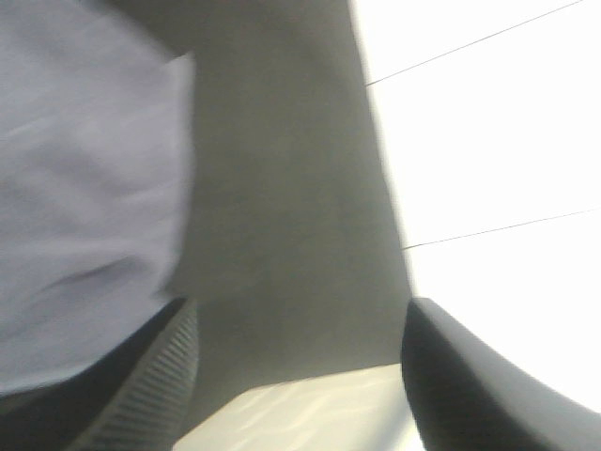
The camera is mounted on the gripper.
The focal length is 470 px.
**Can you tell how far the spot at (296, 64) is from the camera? (Unit: centimeters) Leave out the unit.**
74.7

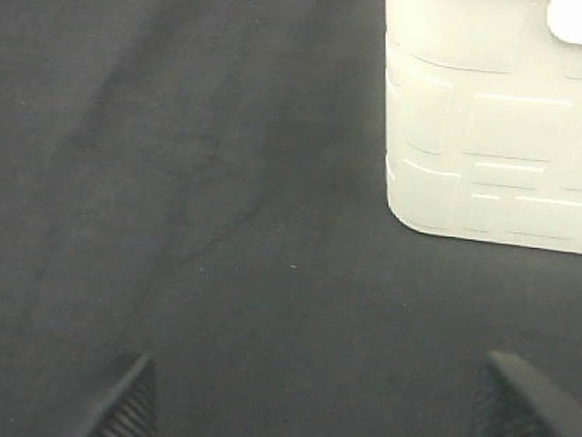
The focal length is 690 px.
**Can you tell how far the spot at (288, 391) is from the camera? (Unit: centimeters) Leave out the unit.**
39.0

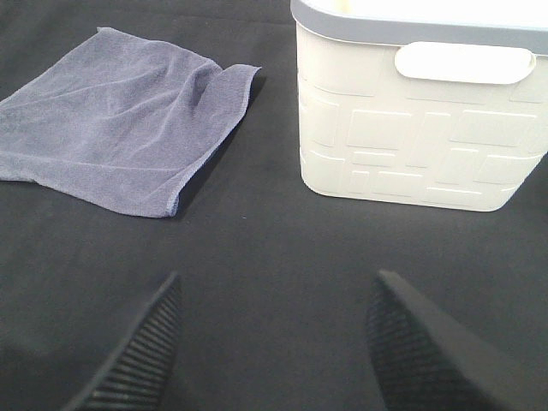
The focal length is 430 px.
**Can you tell how far the spot at (152, 85) is from the camera? (Unit: centimeters) Leave out the unit.**
58.2

